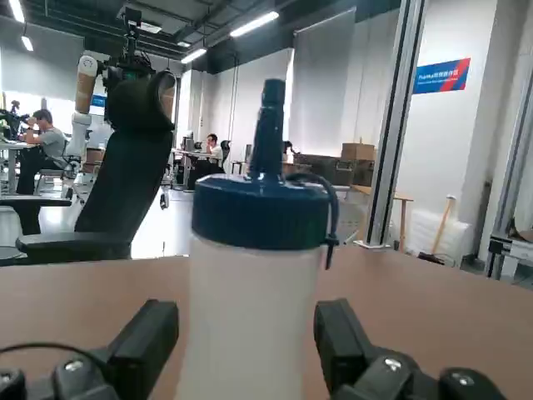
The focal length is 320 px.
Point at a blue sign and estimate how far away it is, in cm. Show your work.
Location: (444, 76)
Endpoints: (440, 62), (442, 91)
Span in the image = √((442 - 440)² + (91 - 62)²) = 29 px
Physical span ≈ 30.5 cm
Distance = focal length · physical span / span in the image = 320 · 30.5 / 29 = 336.6 cm
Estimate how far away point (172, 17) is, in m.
5.803
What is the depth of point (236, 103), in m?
6.209
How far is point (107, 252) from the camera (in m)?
0.853
